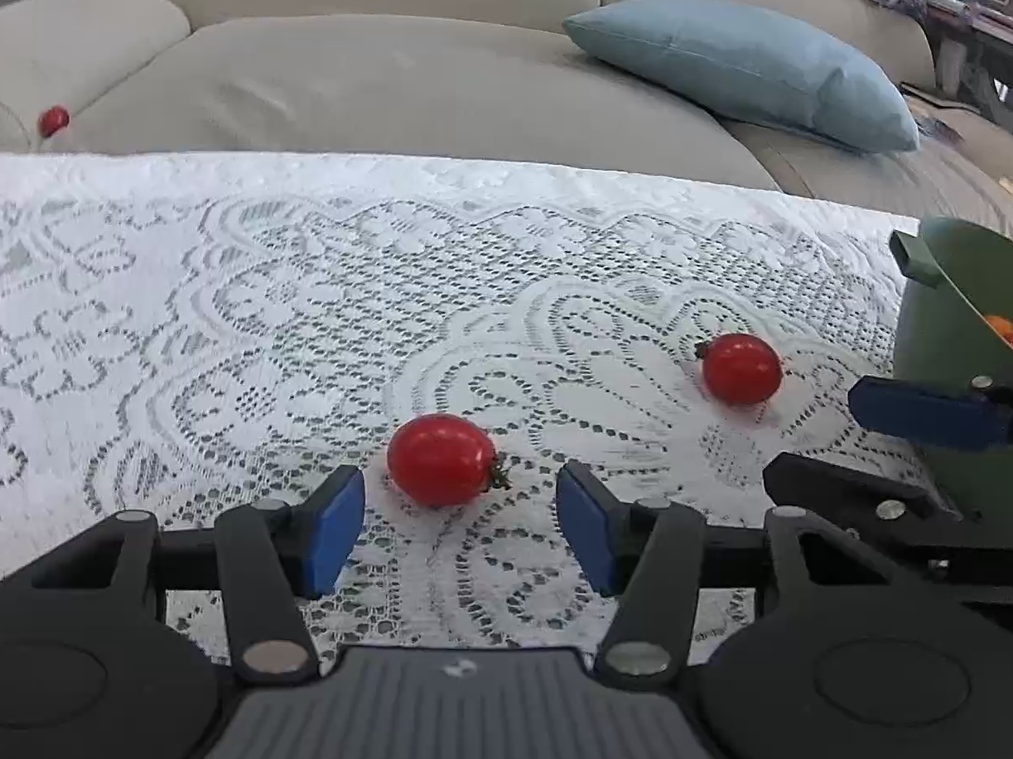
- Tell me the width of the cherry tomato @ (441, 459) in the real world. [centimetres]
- The real width of the cherry tomato @ (441, 459) is roughly 3.3 centimetres.
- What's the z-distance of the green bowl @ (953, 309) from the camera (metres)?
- Seen from the camera, the green bowl @ (953, 309) lies at a depth of 0.178 metres.
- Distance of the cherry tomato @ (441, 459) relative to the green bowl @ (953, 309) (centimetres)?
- Taking depth into account, the green bowl @ (953, 309) and the cherry tomato @ (441, 459) are 19.7 centimetres apart.
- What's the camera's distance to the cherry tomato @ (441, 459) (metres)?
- The range from the camera to the cherry tomato @ (441, 459) is 0.176 metres.
